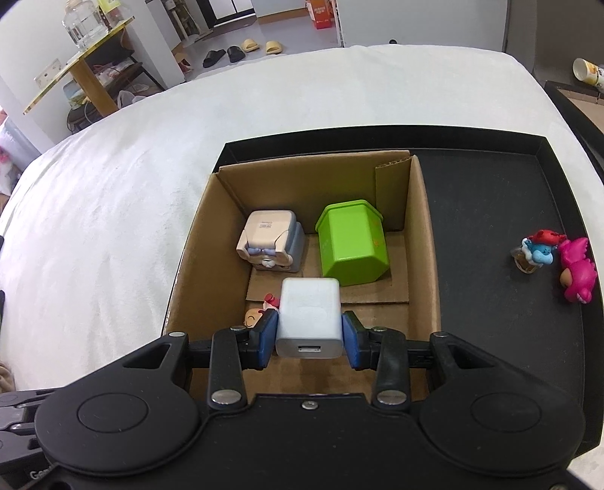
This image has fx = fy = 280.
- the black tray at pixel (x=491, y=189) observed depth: 25.1 cm
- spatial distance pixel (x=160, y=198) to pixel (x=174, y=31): 287.1 cm
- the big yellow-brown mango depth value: not in view
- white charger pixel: (x=310, y=320)
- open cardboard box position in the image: (x=313, y=181)
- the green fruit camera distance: not found
